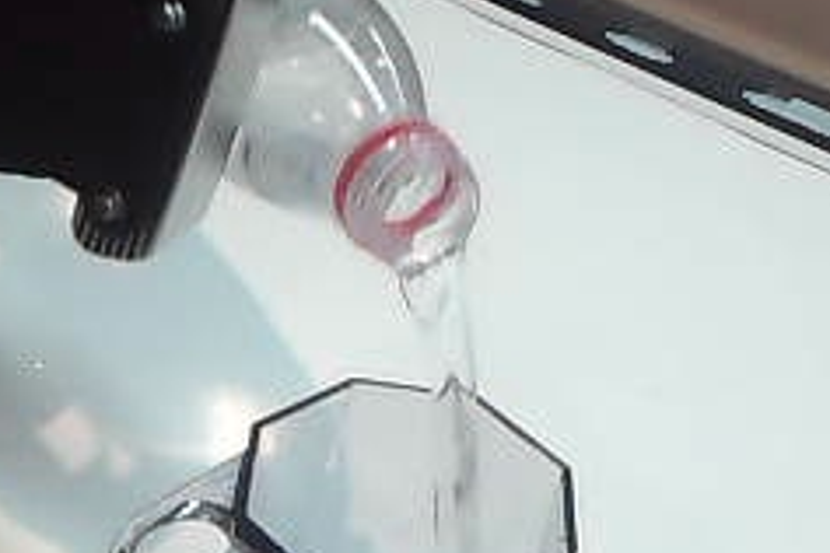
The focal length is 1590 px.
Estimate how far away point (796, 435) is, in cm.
57.5
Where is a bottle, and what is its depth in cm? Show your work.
Location: (341, 141)
Opposite edges: (231, 145), (411, 52)
Size in pixels = sqrt((411 - 231)^2 + (145 - 52)^2) = 203 px
Real size: about 4.9 cm
Distance from the camera = focal length * real size / size in pixels = 1590 * 4.9 / 203 = 38.4 cm
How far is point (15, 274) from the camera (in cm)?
58.0
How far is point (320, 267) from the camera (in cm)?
61.1
